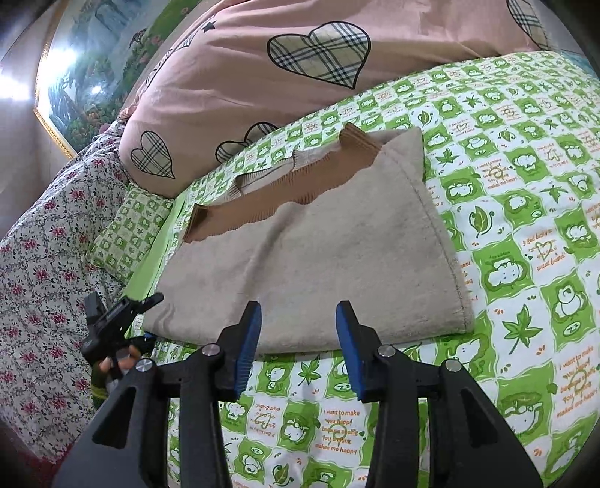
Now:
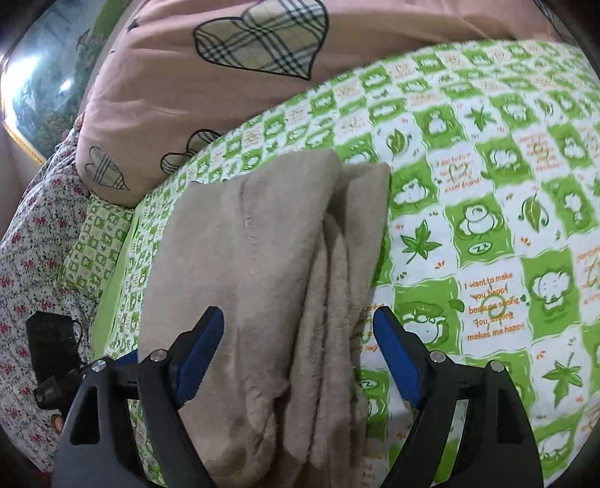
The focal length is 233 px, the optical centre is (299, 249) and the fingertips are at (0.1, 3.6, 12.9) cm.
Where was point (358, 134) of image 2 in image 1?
[399, 115]
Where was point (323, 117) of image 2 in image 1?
[369, 112]
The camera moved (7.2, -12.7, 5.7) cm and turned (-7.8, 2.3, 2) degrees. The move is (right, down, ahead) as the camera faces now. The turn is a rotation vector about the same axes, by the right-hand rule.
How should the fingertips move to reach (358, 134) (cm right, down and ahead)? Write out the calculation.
In image 1: (399, 115)
Lens distortion: too large to triangulate
Estimated depth: about 19.1 cm
Right of the camera: about 5.5 cm
Down from the camera: about -10.5 cm
Offset = (right, down, depth) - fingertips = (5.5, -10.5, 19.1) - (0.1, 3.6, 12.9) = (5.4, -14.1, 6.2) cm
Is that point where the fingertips would close? no
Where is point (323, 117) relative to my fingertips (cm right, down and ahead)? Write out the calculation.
In image 1: (369, 112)
Lens distortion: too large to triangulate
Estimated depth: about 25.5 cm
Right of the camera: about 3.0 cm
Down from the camera: about -16.4 cm
Offset = (right, down, depth) - fingertips = (3.0, -16.4, 25.5) - (0.1, 3.6, 12.9) = (2.9, -20.0, 12.6) cm
Is that point where the fingertips would close? no
